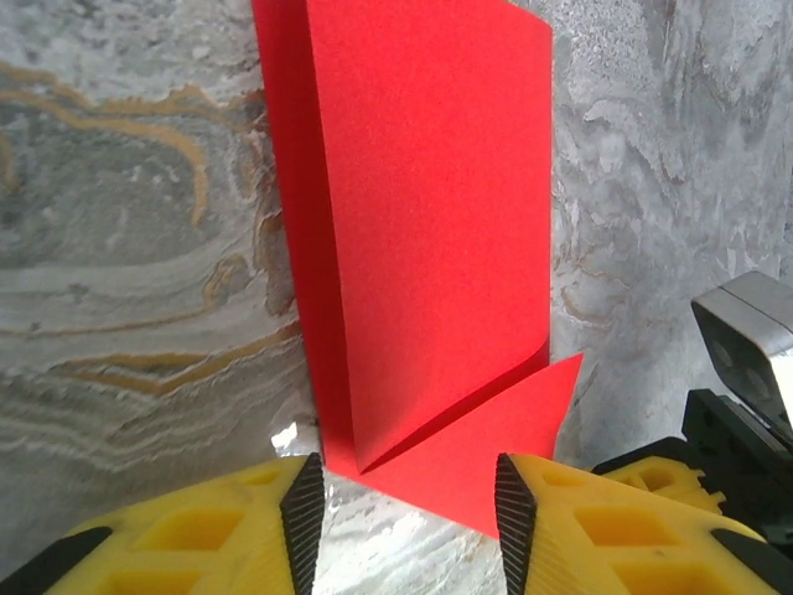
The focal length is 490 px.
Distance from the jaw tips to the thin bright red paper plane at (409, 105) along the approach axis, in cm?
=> 4.4 centimeters.
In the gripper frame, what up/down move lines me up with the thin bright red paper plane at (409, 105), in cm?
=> 6.4 centimeters up.
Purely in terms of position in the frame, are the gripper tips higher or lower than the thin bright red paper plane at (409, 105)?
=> Lower.
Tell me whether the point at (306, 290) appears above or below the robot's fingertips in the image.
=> Above.
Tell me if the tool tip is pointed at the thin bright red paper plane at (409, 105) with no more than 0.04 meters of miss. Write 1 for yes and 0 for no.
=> 0
